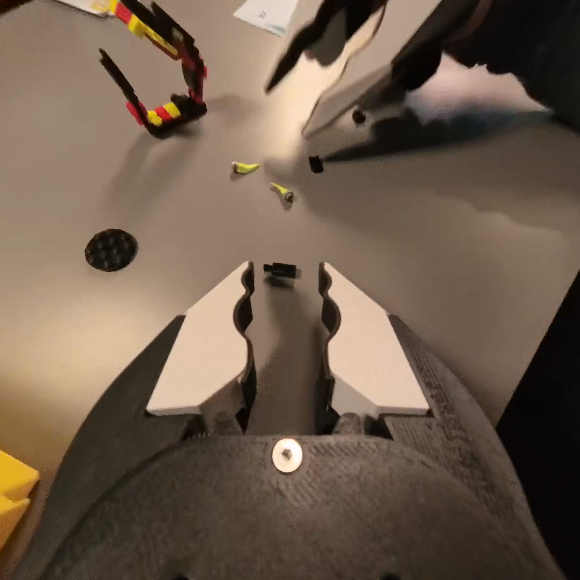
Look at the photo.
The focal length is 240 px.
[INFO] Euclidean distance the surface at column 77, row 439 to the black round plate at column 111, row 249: 150 mm
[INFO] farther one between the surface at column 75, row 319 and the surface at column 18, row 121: the surface at column 18, row 121
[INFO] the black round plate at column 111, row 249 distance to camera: 170 mm
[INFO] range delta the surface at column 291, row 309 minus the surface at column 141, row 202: -25 mm
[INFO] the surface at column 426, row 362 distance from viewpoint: 76 mm
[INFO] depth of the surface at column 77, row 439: 56 mm
